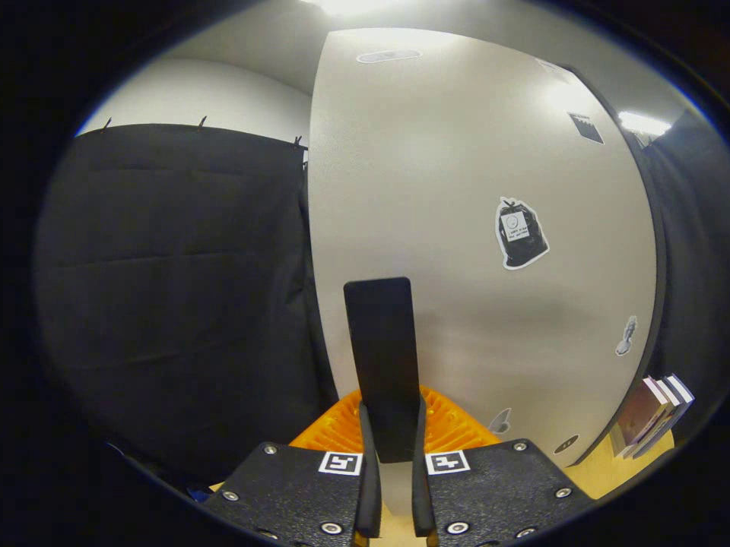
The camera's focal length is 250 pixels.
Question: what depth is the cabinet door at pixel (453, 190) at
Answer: 12.8 cm

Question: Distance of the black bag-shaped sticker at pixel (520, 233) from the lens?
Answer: 11.8 cm

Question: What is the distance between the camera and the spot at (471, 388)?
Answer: 13.2 cm

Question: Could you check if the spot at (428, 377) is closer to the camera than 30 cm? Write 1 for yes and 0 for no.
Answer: 1

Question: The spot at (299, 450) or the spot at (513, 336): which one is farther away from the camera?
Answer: the spot at (513, 336)

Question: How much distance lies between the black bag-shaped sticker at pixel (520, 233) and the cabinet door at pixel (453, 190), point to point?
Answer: 4.7 cm

